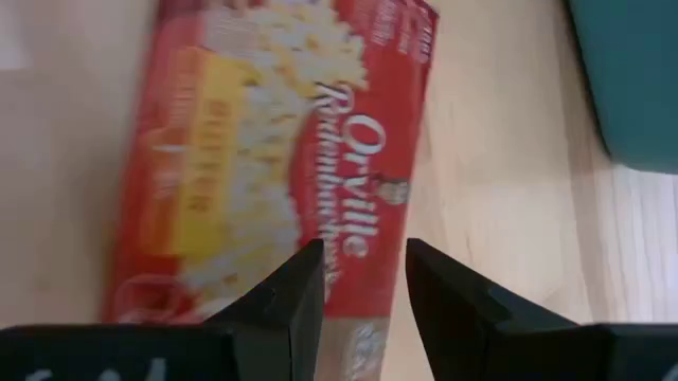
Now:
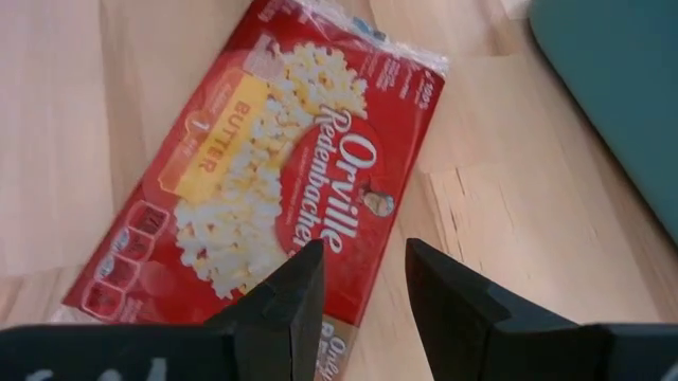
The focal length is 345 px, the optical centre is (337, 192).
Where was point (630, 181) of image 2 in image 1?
[575, 42]
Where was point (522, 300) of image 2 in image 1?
on the gripper
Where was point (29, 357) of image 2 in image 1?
on the gripper
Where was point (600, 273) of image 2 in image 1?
[539, 125]
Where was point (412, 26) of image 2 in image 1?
out of view
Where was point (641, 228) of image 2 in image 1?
[573, 87]
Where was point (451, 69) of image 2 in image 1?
out of view
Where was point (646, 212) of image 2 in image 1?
[580, 73]
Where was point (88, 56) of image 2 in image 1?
out of view
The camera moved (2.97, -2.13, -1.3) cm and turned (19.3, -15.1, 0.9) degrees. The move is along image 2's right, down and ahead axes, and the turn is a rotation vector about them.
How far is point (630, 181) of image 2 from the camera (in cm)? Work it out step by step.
In image 1: (575, 42)
Lens distortion: small
Without the rotation = (575, 42) rotated by (-19.3, 15.1, -0.9) degrees = (705, 142)
Disparity in x = 705 - 630 = 75 px
Pixels from centre = 705 - 337 = 368 px
Depth = (focal length * move right - pixels from centre * move ahead) / disparity = (345 * 2.97 - 368 * (-1.3)) / 75 = (1024.65 - (-478.4)) / 75 = 1503.05 / 75 = 20.0 cm
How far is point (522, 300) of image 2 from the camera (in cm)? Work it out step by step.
In image 1: it moves with the camera, so can't triangulate
Depth ≈ 6.7 cm
